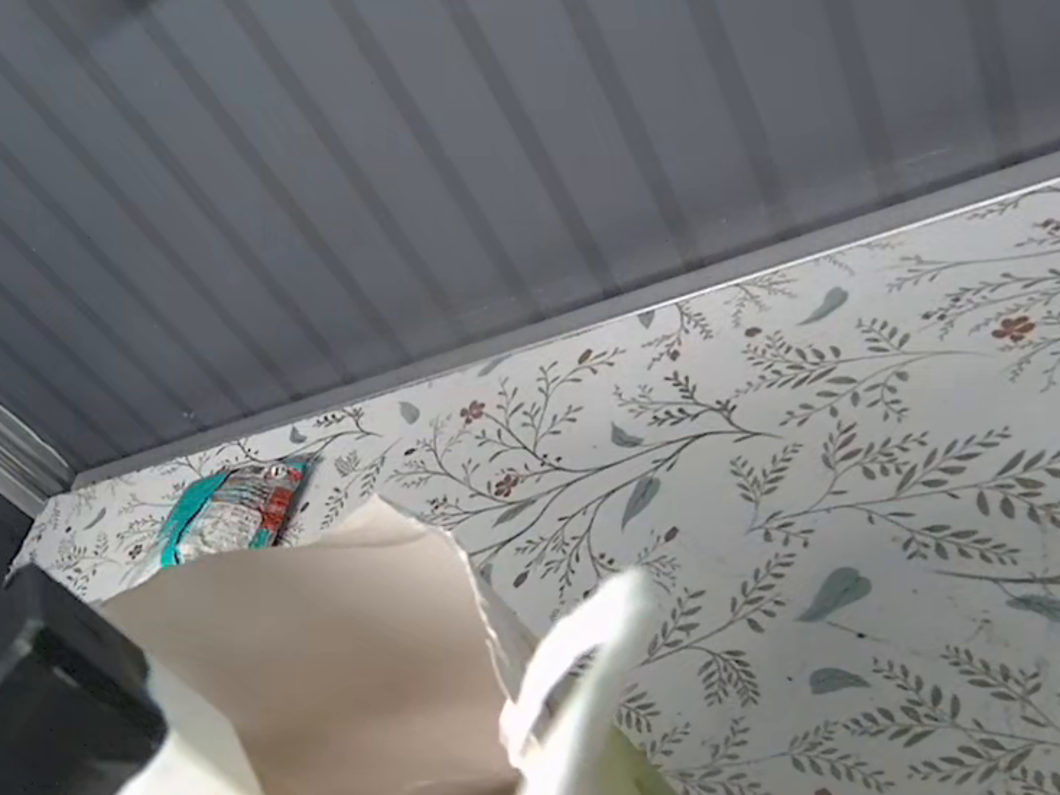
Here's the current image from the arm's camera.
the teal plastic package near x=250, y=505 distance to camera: 66.9 centimeters
